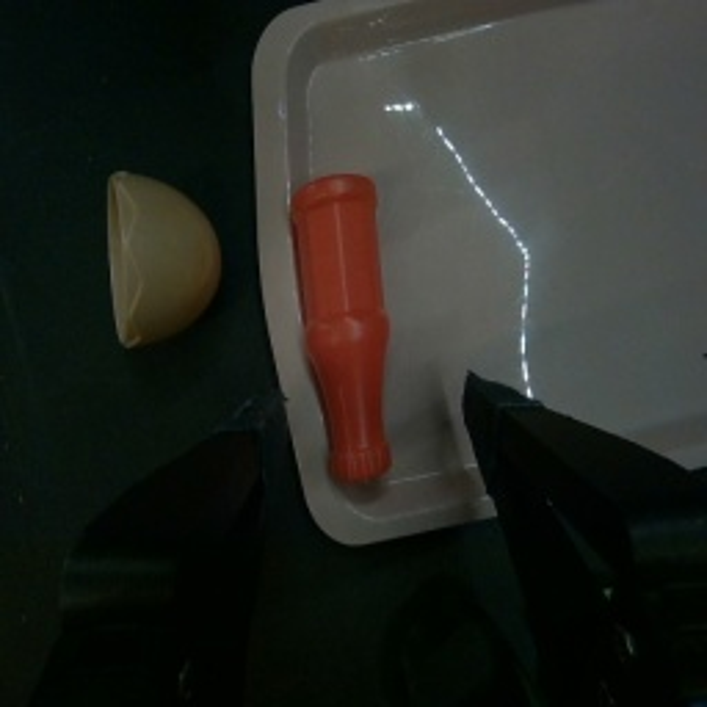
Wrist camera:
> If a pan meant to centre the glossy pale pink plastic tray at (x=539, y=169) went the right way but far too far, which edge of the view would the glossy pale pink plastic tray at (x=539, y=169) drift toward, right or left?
Left
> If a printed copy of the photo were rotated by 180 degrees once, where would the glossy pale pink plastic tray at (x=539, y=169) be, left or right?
Left
